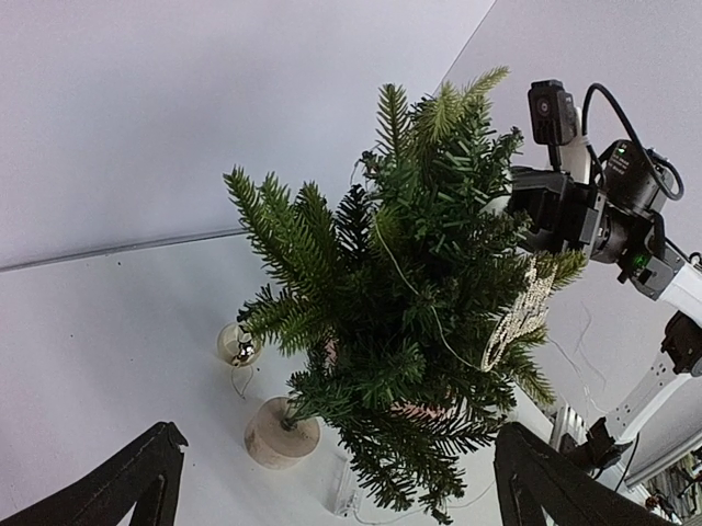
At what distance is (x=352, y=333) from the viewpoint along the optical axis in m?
0.216

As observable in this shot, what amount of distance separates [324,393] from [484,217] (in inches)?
5.46

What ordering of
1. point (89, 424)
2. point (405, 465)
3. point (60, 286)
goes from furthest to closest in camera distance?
point (60, 286) > point (89, 424) > point (405, 465)

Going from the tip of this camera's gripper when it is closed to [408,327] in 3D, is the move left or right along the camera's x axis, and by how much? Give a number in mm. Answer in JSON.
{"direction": "right", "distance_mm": 33}

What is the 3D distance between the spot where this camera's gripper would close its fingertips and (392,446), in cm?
17.6

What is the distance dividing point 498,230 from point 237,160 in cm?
47.3

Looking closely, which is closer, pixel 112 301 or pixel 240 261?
pixel 112 301

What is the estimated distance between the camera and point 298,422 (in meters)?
0.383

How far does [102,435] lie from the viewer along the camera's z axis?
0.296m

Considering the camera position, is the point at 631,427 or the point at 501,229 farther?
the point at 631,427

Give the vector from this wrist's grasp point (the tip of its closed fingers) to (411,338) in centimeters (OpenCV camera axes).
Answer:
(3.6, -1.2, 8.9)

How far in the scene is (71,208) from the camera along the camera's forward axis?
39.5 cm

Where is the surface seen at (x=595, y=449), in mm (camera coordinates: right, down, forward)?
(472, 360, 518)

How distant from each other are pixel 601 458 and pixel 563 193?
1.904 feet

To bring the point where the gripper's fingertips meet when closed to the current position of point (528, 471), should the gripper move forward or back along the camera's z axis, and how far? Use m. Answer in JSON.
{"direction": "back", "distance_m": 0.021}

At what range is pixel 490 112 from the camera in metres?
0.742

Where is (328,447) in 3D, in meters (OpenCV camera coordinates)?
(-0.016, 0.240, 0.427)

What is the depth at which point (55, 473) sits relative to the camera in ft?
0.779

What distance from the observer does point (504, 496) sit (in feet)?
0.268

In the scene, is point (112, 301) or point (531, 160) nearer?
point (112, 301)

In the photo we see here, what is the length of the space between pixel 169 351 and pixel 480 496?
49.7cm

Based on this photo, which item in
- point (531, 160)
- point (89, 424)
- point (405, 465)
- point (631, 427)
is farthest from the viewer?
point (531, 160)

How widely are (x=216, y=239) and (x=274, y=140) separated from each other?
195mm

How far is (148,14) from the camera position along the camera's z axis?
0.300m

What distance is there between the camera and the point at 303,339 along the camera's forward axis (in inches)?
7.67

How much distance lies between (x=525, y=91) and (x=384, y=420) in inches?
28.89

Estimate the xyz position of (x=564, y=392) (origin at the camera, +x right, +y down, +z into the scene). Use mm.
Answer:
(542, 332, 756)
